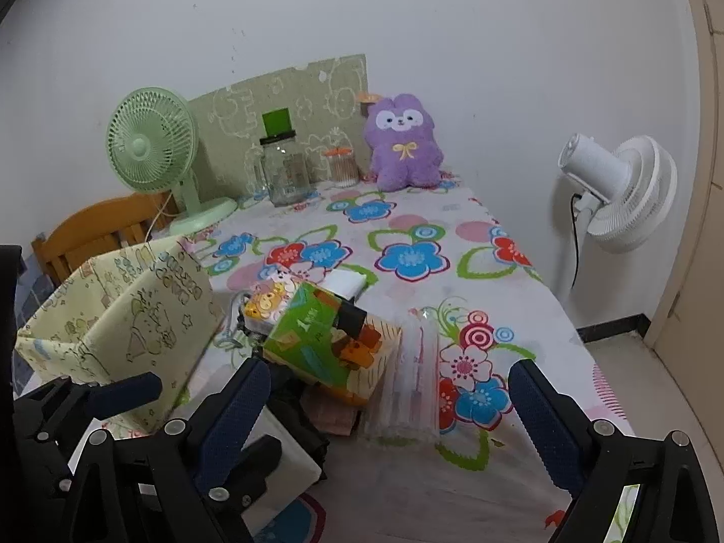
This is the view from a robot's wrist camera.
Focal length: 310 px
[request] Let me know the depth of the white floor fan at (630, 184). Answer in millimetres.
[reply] I'd say 469 millimetres.
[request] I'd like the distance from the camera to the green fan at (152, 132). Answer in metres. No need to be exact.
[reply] About 0.38 metres from the camera.
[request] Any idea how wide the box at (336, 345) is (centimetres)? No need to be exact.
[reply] 7 centimetres wide.
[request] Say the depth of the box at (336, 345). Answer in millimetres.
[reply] Around 175 millimetres.
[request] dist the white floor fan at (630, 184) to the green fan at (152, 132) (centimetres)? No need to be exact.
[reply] 92 centimetres
